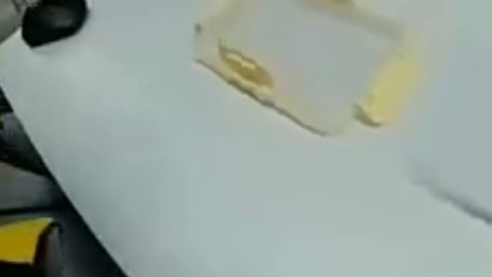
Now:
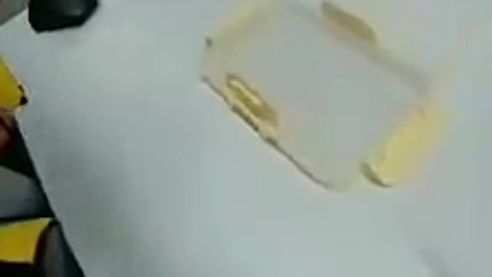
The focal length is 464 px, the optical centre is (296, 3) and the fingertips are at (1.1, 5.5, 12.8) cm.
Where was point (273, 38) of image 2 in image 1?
[258, 16]
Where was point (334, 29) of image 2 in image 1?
[312, 0]
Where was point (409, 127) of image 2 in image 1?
[392, 71]
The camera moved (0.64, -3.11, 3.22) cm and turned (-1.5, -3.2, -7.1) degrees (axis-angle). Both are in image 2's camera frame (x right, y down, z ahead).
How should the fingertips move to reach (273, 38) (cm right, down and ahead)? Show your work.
Same point in image 1: (258, 16)
Lens distortion: small
Without the rotation = (258, 16) rotated by (1.5, 3.2, 7.1) degrees = (283, 1)
Parallax in y = 1 - 38 = -37 px
Pixels from centre = 1 - 3 = -2 px
Depth = (focal length * move down - pixels from centre * move ahead) / parallax = (464 * (-3.11) - (-2) * 3.22) / (-37) = (-1443.04 - (-6.44)) / (-37) = -1436.6 / (-37) = 38.8 cm
Right of the camera = (x - centre x) * depth / focal length = (273 - 296) * 38.8 / 464 = -1.9 cm
Down from the camera = (y - centre y) * depth / focal length = (38 - 3) * 38.8 / 464 = 2.9 cm
Offset = (right, down, depth) - fingertips = (-1.9, 2.9, 38.8) - (1.1, 5.5, 12.8) = (-3.0, -2.6, 26.0) cm
Is that point where the fingertips would close? no
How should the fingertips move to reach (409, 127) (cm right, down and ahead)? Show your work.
Same point in image 1: (392, 71)
Lens distortion: small
Without the rotation = (392, 71) rotated by (1.5, 3.2, 7.1) degrees = (410, 72)
Parallax in y = 72 - 127 = -55 px
Pixels from centre = 72 - 3 = 69 px
Depth = (focal length * move down - pixels from centre * move ahead) / parallax = (464 * (-3.11) - 69 * 3.22) / (-55) = (-1443.04 - 222.18) / (-55) = -1665.22 / (-55) = 30.3 cm
Right of the camera ≈ 7.8 cm
Down from the camera ≈ 8.5 cm
Offset = (right, down, depth) - fingertips = (7.8, 8.5, 30.3) - (1.1, 5.5, 12.8) = (6.7, 3.0, 17.5) cm
Is that point where the fingertips would close? no
